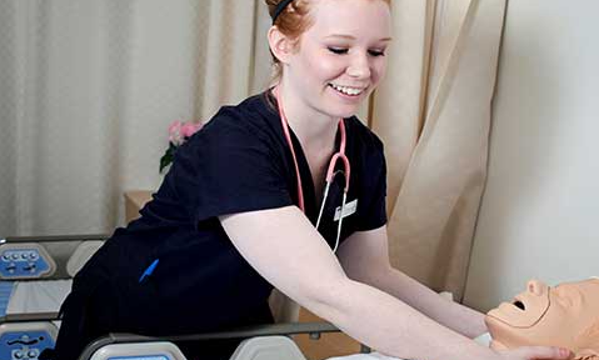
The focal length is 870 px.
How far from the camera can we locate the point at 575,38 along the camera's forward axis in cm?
191

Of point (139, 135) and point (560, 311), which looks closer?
point (560, 311)

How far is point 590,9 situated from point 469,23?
32 centimetres

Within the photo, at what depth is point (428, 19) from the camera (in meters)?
2.12

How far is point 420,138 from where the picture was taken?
2125 millimetres

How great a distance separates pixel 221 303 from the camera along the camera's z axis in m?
1.56

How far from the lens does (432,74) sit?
7.02 ft

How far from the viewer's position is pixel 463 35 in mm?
2082

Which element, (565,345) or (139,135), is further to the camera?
(139,135)

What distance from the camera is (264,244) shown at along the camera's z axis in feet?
4.36

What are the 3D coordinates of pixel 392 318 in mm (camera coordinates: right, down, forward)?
(138, 206, 1293)

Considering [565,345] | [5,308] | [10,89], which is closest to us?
[565,345]

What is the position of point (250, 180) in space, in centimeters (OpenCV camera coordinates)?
(-8, 0, 135)

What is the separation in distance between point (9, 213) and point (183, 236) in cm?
184

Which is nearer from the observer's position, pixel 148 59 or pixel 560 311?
pixel 560 311

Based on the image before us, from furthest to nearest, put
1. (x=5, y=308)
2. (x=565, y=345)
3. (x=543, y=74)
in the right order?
(x=5, y=308) → (x=543, y=74) → (x=565, y=345)

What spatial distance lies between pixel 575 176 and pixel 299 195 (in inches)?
28.9

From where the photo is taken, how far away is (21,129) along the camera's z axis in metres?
3.08

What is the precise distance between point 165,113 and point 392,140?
134 cm

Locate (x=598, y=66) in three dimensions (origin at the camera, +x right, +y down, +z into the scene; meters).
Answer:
(0.63, -0.24, 1.84)

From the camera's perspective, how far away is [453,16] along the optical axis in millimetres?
2069

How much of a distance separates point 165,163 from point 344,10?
1637 mm

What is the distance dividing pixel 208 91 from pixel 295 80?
68.7 inches
